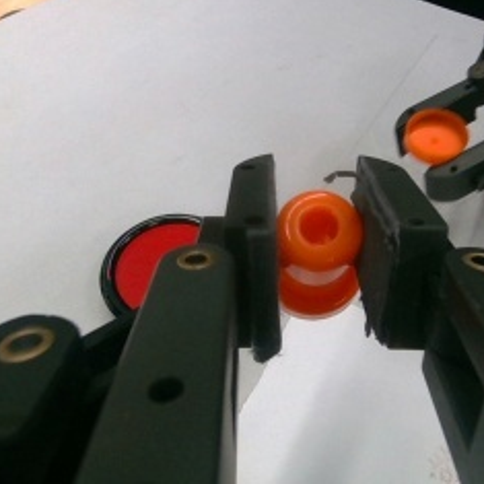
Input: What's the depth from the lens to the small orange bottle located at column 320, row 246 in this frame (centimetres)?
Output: 10.2 centimetres.
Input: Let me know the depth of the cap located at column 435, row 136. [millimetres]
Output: 197 millimetres.
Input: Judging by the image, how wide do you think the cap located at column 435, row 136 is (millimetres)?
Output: 28 millimetres.
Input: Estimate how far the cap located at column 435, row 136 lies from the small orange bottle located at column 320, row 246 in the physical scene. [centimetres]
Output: 12.1 centimetres.
